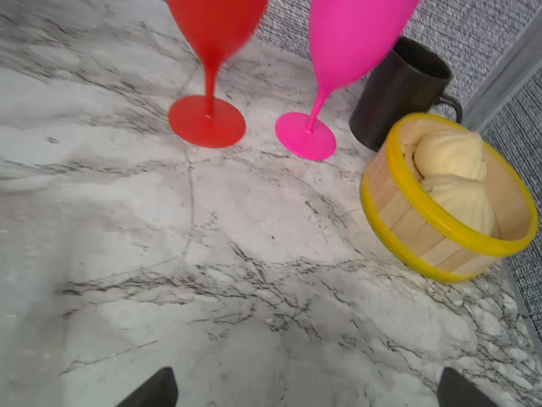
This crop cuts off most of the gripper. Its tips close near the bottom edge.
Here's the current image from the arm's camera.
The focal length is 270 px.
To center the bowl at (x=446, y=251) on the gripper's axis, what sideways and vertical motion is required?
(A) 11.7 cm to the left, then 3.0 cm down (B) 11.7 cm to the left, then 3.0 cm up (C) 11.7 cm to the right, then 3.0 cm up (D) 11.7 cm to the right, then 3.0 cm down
D
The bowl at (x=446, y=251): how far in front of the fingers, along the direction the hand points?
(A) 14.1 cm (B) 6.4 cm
A
